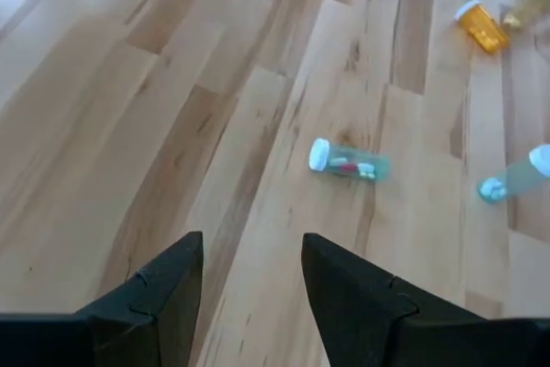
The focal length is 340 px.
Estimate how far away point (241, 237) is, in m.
0.259
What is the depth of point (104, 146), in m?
0.276
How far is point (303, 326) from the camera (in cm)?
23.8
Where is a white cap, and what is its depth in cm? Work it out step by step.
Location: (544, 155)
Opposite edges: (544, 144), (544, 175)
Apparent size = 175 − 144 = 31 px
Actual size ≈ 2.3 cm
Distance = focal length × actual size ÷ apparent size = 340 × 2.3 ÷ 31 = 25.2 cm
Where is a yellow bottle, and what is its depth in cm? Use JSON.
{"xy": [474, 20], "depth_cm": 39.1}
